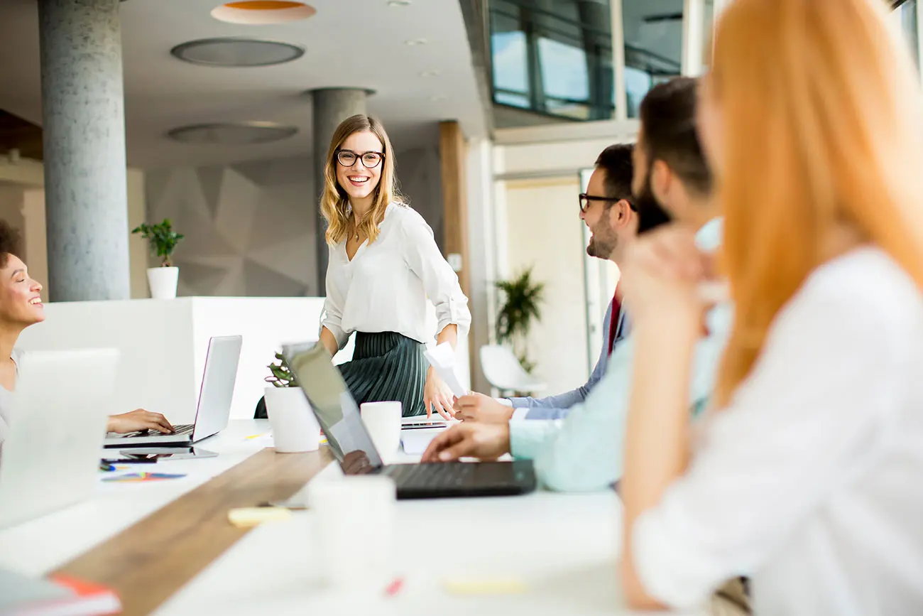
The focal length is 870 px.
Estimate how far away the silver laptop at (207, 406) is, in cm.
207.4
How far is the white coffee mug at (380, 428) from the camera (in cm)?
172.8
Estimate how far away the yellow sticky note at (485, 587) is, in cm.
90.1
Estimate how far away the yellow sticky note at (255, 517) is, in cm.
124.5
